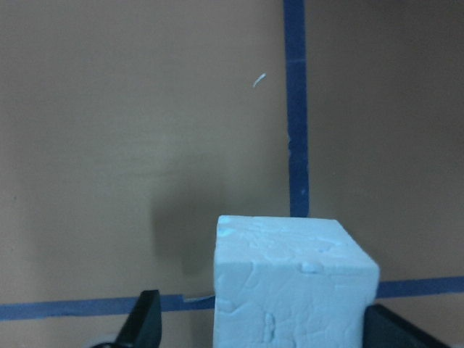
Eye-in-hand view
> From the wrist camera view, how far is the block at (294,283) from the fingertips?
5 centimeters in a straight line.
